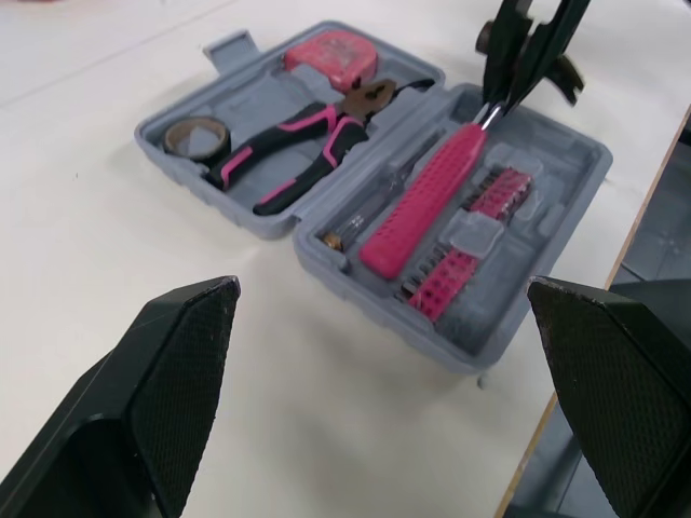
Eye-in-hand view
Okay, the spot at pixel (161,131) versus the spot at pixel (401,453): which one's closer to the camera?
The spot at pixel (401,453)
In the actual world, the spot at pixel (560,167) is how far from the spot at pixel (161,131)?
26.2 centimeters
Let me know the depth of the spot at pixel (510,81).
24.7 centimeters
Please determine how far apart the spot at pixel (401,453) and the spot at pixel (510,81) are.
21.1 centimeters
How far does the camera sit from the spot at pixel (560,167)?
28.1 centimeters
